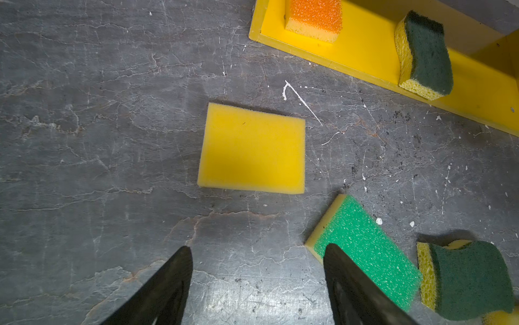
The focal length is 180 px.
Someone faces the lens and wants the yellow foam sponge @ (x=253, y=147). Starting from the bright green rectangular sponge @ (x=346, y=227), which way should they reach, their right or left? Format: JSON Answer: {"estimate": "right"}
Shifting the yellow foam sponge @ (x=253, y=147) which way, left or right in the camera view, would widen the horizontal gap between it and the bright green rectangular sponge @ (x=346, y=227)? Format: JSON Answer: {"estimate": "left"}
